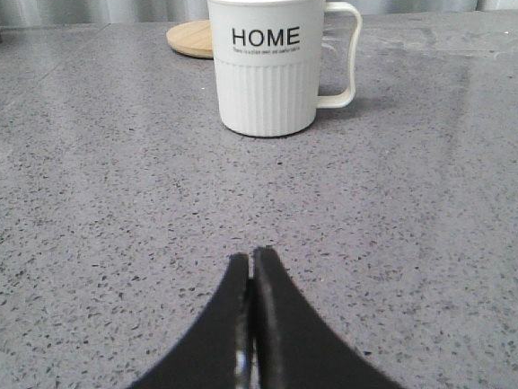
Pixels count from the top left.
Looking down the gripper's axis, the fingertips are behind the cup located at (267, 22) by 198 millimeters.
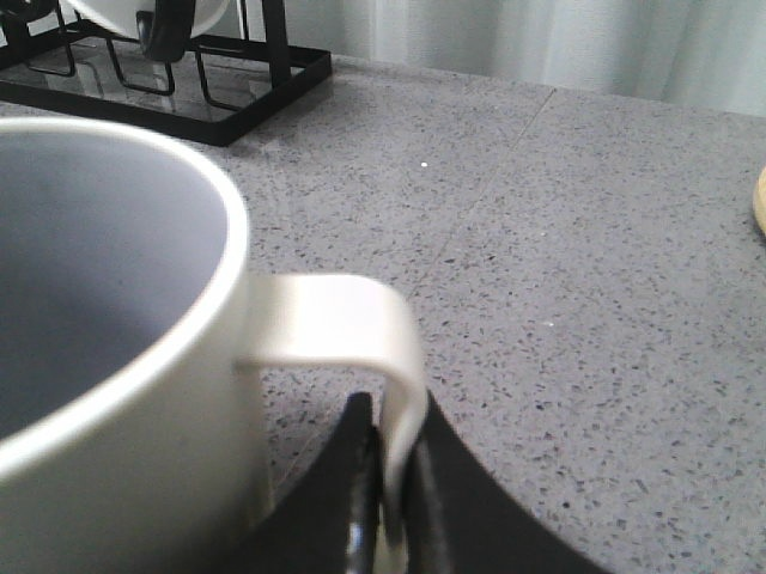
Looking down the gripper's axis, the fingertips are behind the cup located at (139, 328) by 8 millimeters.
